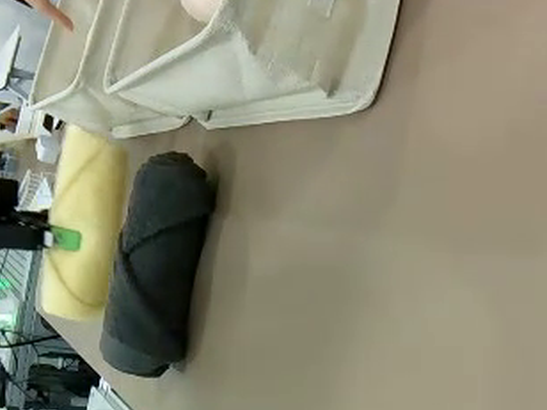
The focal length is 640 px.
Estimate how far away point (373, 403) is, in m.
0.393
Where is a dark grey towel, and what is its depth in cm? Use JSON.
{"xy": [173, 196], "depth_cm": 57.2}
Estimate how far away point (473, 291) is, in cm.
34.2
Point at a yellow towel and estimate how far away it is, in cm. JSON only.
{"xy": [86, 208], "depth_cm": 77.1}
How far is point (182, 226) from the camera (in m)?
0.579
